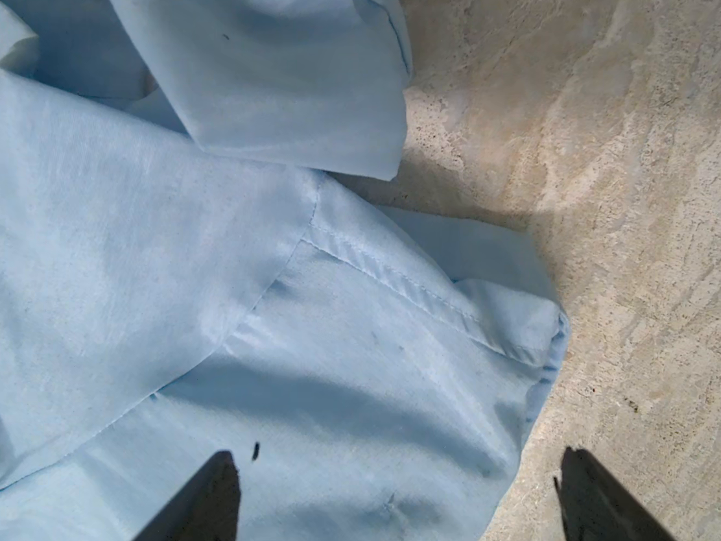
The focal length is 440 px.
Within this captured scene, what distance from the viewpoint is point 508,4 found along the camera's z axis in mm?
187

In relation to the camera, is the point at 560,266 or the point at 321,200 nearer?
the point at 321,200

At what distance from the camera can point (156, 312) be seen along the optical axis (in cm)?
17.6

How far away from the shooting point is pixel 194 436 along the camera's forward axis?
0.178 m

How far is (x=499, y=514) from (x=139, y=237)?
21.2 centimetres

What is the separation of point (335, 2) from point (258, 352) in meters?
0.129

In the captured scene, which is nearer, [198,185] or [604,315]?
[198,185]

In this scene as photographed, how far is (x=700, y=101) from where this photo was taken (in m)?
0.179

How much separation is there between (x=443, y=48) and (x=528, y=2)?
0.140 feet

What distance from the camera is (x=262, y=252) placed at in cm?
17.7

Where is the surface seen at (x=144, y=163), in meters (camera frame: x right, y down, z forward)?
(-0.075, -0.036, 0.157)

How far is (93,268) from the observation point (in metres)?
0.166

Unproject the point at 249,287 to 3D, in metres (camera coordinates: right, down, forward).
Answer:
(-0.043, 0.006, 0.181)

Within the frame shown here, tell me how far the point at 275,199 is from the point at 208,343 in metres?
0.062

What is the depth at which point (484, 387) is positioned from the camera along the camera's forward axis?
170 mm

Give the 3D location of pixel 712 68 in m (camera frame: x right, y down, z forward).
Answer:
(0.158, -0.084, 0.175)

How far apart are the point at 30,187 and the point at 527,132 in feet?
0.649

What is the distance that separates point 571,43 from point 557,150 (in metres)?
0.046

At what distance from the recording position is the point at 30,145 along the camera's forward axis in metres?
0.150

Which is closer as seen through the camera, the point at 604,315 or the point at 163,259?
the point at 163,259

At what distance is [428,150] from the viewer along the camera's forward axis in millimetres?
206
